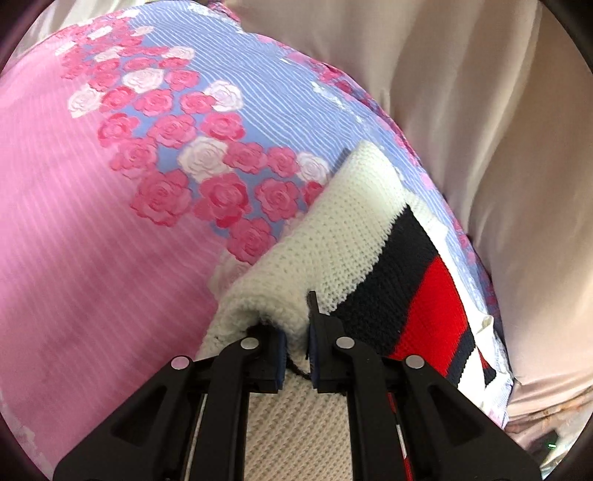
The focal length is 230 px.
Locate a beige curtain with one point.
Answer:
[482, 111]

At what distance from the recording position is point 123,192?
105 mm

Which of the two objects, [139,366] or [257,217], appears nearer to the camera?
[139,366]

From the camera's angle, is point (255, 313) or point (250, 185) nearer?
point (255, 313)

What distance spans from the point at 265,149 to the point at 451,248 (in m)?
0.32

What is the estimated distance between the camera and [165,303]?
0.10 meters

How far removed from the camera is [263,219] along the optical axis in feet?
0.49

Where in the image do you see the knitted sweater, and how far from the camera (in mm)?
[334,252], 123 mm

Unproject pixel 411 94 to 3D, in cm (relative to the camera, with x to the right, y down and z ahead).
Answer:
(17.4, -22.7, 26.5)

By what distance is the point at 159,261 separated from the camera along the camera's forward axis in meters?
0.11

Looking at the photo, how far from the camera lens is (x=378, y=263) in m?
0.14

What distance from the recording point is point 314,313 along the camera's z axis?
94mm

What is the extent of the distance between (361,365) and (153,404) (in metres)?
0.07

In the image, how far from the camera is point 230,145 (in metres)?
0.15

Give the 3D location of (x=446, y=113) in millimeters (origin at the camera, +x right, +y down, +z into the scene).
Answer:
(213, -185, 237)

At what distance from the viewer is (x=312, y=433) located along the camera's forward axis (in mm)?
104

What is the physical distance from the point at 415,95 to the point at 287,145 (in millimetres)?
249

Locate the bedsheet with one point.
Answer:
(93, 229)

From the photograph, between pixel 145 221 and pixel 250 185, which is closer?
pixel 145 221

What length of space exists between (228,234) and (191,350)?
0.233ft
